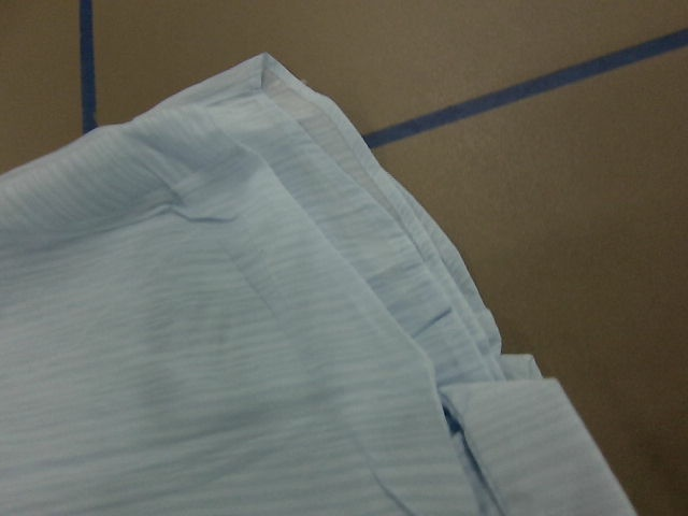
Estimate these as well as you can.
is the point at 490,492 closer than 300 mm to the camera
A: Yes
B: No
=> A
Say the depth of the point at 24,296.
A: 255 mm
B: 173 mm
=> A
Let me know the depth of the point at 296,382.
A: 463 mm
B: 212 mm
=> B
Find the distance between the point at 24,296 and the point at 230,144.
A: 265 mm
B: 132 mm
=> B
